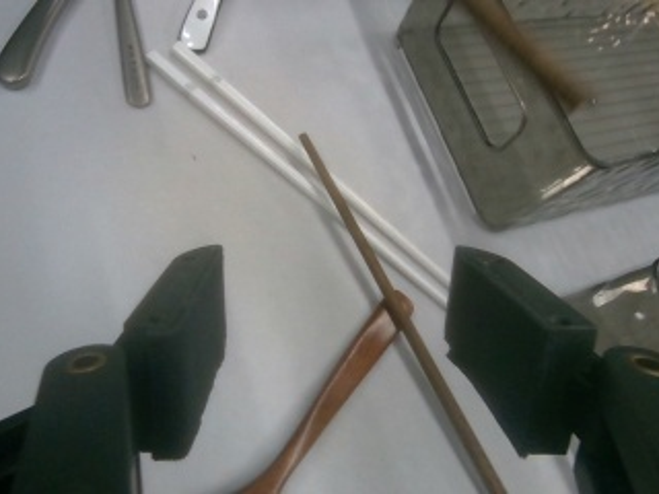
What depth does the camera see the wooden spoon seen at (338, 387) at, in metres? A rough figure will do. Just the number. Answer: 0.20
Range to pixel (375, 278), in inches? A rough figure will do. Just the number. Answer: 9
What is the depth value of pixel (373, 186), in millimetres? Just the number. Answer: 253
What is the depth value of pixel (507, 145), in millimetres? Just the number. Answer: 231
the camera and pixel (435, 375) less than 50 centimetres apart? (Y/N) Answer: Y
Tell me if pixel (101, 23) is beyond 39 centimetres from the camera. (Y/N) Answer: N
